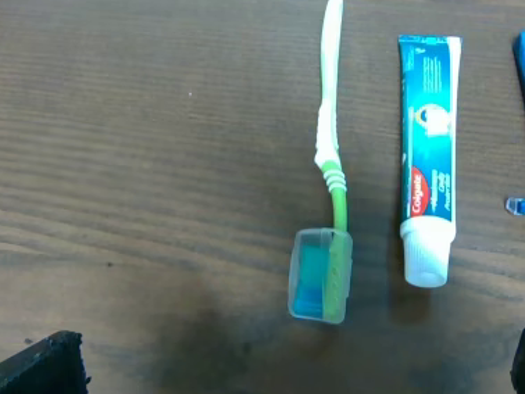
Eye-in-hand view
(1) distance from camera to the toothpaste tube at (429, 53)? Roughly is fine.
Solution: 233 millimeters.
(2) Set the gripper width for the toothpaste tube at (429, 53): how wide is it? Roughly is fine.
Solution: 22 millimeters.
